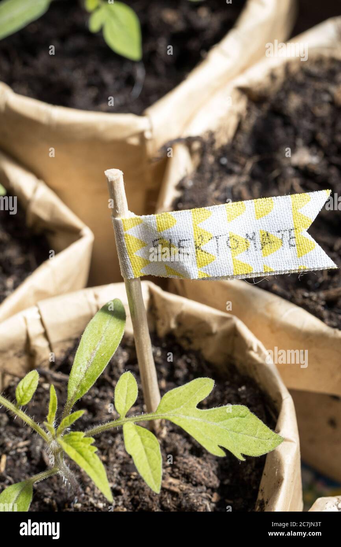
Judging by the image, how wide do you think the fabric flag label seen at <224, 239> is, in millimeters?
Around 16 mm.
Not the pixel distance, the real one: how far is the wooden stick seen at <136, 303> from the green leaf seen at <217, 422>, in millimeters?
Around 35 mm.
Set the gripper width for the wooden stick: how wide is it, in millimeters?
Around 3 mm.
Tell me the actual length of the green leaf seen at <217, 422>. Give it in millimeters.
Around 28 mm.
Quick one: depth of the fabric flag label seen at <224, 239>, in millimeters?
Around 181 mm.
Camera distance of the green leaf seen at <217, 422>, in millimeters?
Around 183 mm.
